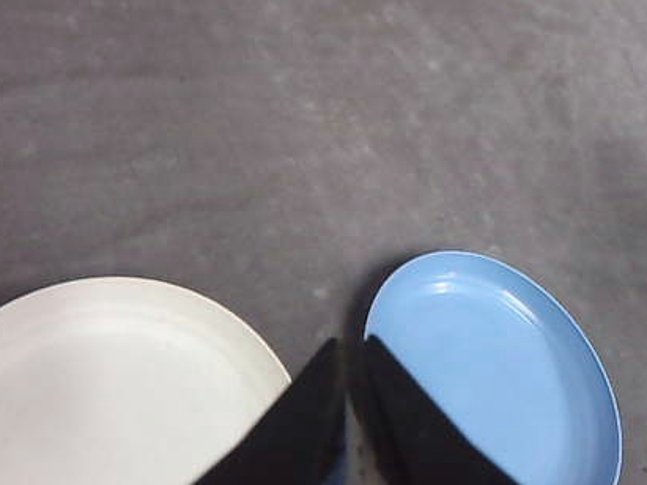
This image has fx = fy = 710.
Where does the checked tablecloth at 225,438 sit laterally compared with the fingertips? I'd need a view that shows the checked tablecloth, and this one doesn't.
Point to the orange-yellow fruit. I don't see the orange-yellow fruit anywhere in the frame.
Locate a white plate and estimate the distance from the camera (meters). 76,414, 0.377 m
